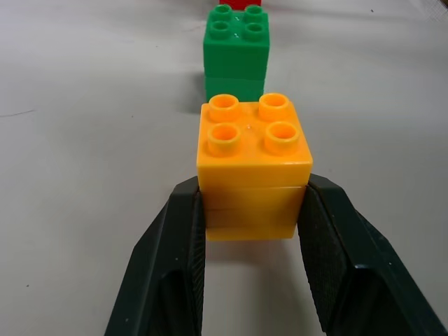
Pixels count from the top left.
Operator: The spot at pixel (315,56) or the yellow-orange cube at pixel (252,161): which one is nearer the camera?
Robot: yellow-orange cube at pixel (252,161)
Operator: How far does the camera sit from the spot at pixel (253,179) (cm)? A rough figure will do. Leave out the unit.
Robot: 8
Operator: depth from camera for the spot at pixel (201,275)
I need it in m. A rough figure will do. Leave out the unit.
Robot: 0.07
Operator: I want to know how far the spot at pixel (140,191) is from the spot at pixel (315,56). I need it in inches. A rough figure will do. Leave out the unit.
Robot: 6
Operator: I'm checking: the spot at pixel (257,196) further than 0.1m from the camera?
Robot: No.
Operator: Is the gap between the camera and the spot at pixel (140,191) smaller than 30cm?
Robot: Yes.
